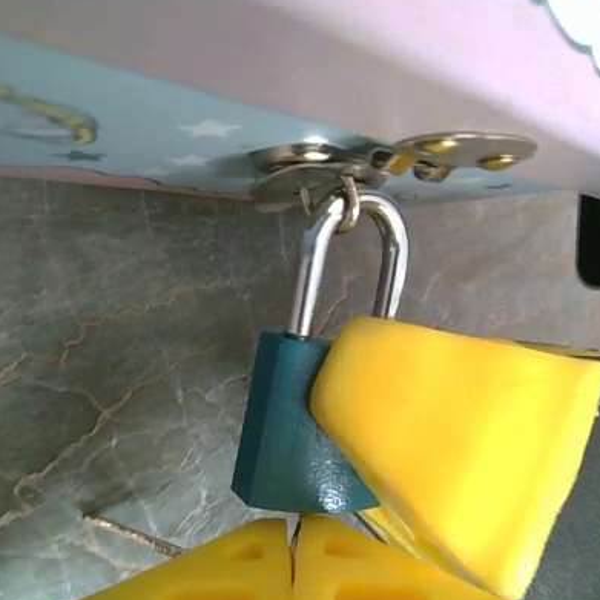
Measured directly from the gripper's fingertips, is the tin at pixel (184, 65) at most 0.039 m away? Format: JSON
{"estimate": false}
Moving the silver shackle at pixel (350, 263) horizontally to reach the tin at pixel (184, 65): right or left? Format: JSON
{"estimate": "left"}
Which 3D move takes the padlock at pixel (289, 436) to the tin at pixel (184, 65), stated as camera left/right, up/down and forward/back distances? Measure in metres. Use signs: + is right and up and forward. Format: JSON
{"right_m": -0.009, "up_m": 0.036, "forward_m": -0.037}
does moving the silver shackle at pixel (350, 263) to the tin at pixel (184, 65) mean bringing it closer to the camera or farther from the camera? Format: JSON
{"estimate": "closer"}
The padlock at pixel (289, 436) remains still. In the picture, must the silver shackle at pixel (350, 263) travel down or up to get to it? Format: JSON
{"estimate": "down"}
